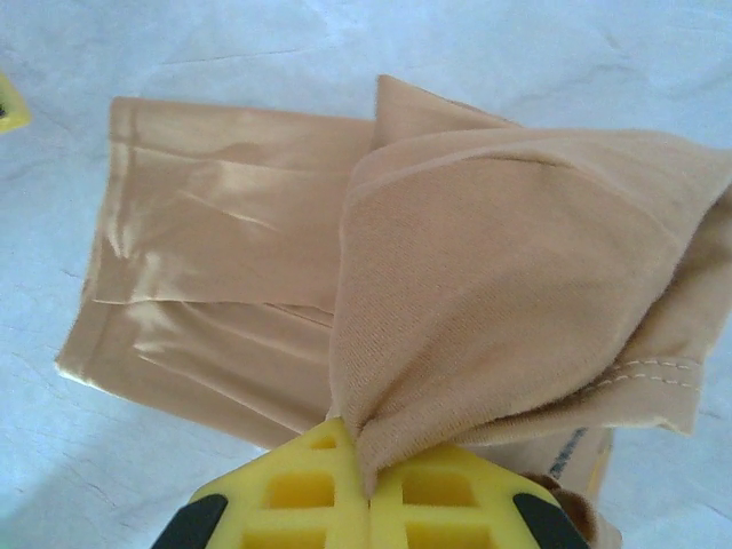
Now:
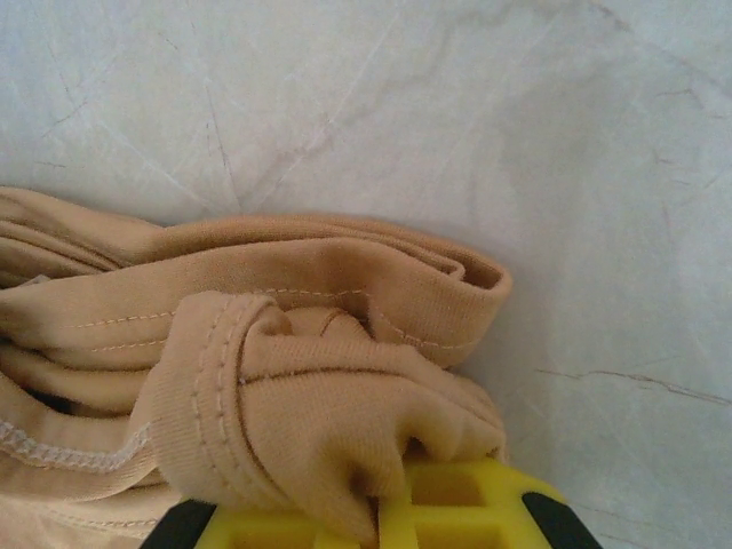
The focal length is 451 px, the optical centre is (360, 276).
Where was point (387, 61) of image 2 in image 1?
[572, 72]
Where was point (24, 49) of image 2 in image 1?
[406, 38]
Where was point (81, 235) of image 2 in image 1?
[433, 106]
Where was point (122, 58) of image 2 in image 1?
[461, 51]
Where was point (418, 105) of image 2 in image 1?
[580, 86]
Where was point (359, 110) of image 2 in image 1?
[559, 84]
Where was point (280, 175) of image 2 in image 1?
[523, 101]
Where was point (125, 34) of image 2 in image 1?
[465, 43]
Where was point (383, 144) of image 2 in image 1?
[566, 96]
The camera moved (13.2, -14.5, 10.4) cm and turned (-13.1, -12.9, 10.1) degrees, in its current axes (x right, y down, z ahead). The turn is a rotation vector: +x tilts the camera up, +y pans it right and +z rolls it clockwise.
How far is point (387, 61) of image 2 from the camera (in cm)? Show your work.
In image 1: (572, 72)
Lens distortion: small
With the camera's turn undone = (572, 72) rotated by (13.1, 12.9, -10.1) degrees = (701, -176)
Parallax in x = 701 - 387 = 314 px
Pixels from centre = 701 - 360 = 341 px
Depth = (focal length × move right - pixels from centre × move ahead) / parallax = (451 × 13.2 - 341 × 10.4) / 314 = (5953.2 - 3546.4) / 314 = 2406.8 / 314 = 7.7 cm
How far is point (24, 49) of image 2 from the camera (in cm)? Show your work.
In image 1: (406, 38)
Lens distortion: small
With the camera's turn undone = (406, 38) rotated by (13.1, 12.9, -10.1) degrees = (467, -146)
Parallax in x = 467 - 24 = 443 px
Pixels from centre = 467 - 360 = 107 px
Depth = (focal length × move right - pixels from centre × move ahead) / parallax = (451 × 13.2 - 107 × 10.4) / 443 = (5953.2 - 1112.8) / 443 = 4840.4 / 443 = 10.9 cm
